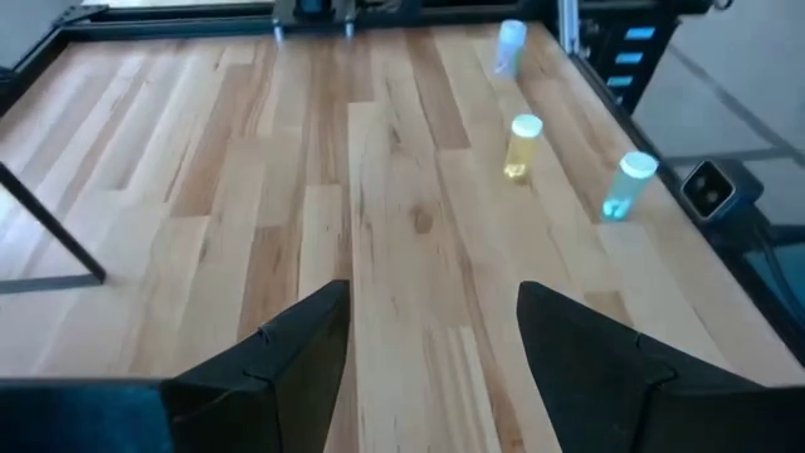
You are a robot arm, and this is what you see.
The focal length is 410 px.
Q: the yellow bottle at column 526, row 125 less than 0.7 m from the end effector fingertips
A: yes
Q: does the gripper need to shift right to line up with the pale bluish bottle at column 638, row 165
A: yes
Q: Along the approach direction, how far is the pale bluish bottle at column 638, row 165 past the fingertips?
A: 0.241 m along the approach axis.
